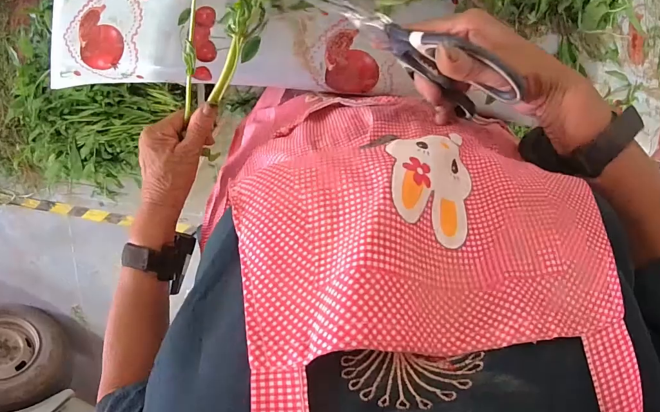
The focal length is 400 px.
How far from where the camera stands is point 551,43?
0.434 metres

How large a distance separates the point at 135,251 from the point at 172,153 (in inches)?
4.01

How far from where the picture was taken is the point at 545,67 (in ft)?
0.776

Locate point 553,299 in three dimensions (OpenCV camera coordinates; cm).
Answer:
(11.3, 4.9, 17.4)

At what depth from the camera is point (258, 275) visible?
0.190 m

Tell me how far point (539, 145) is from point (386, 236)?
218 mm

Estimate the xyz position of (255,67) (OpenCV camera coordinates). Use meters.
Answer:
(-0.080, -0.152, 0.412)

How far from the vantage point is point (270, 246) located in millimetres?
198

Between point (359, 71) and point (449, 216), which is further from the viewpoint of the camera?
point (359, 71)

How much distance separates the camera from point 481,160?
25.9 cm

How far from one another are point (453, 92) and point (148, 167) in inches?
11.37

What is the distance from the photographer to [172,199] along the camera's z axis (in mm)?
370

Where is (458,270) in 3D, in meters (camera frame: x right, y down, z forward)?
(0.068, 0.035, 0.200)

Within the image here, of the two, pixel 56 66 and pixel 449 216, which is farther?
pixel 56 66

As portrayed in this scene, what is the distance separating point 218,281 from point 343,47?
0.310m

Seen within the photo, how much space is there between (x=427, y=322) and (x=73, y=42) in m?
0.472

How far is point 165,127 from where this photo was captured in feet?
1.185

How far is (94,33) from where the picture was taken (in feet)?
1.227

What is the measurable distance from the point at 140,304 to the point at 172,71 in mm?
260

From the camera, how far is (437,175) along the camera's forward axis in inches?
8.94
